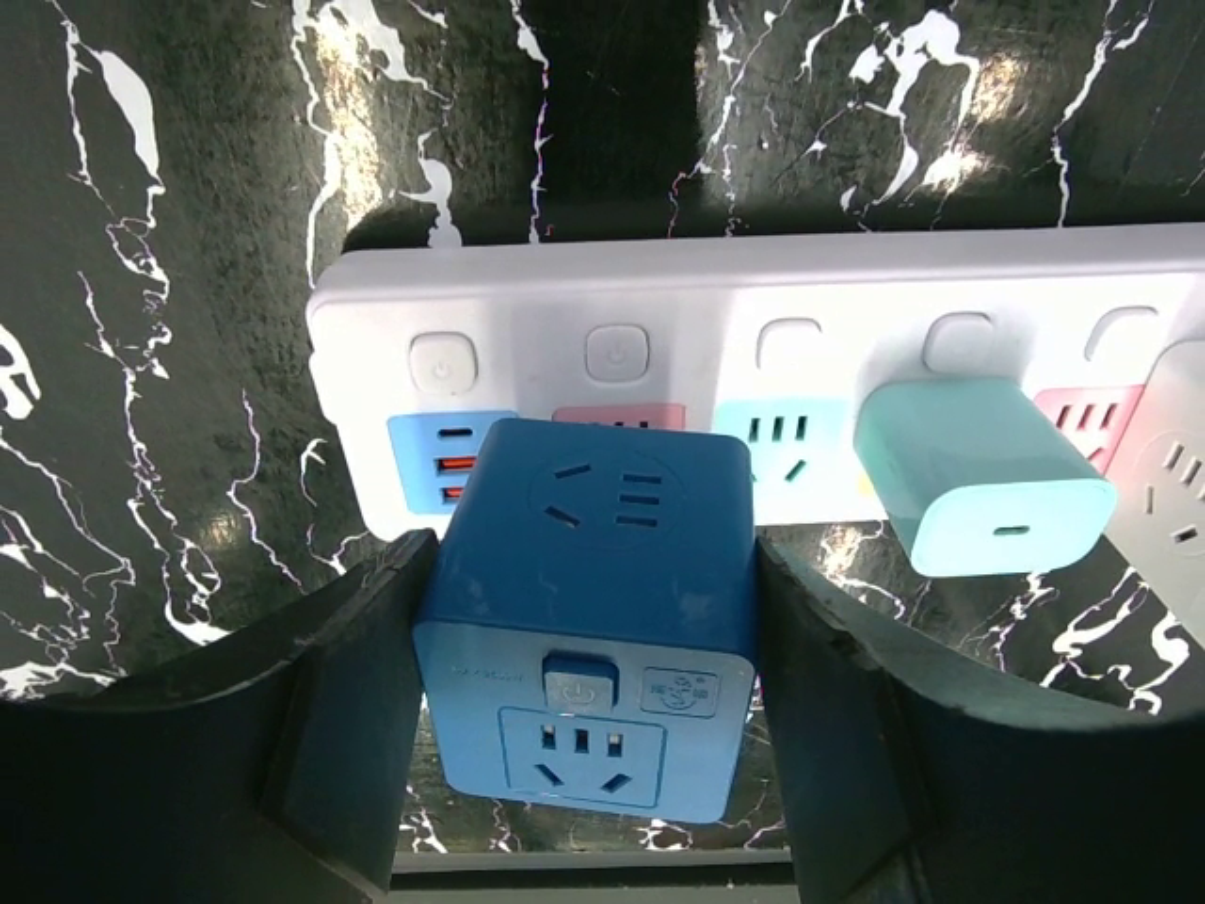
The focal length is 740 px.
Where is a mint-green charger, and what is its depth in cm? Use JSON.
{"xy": [980, 481], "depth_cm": 15.3}
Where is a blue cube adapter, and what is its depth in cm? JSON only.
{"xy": [599, 518], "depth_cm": 13.4}
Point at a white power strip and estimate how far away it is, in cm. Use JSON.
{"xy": [791, 292], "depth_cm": 16.9}
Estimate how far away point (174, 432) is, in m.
0.22
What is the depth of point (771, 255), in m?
0.17
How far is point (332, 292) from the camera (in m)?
0.17
